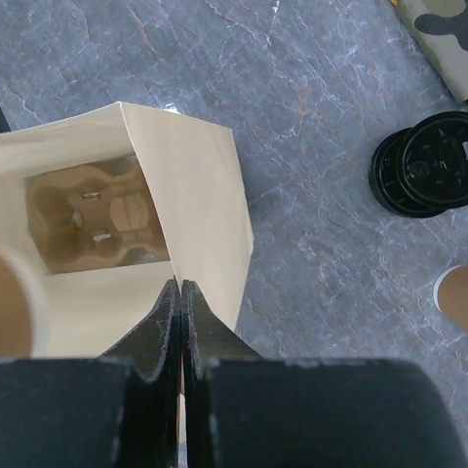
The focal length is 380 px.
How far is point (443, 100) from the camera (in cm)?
39.2
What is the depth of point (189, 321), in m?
0.10
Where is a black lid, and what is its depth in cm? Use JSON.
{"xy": [448, 161], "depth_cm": 36.5}
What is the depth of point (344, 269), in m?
0.41
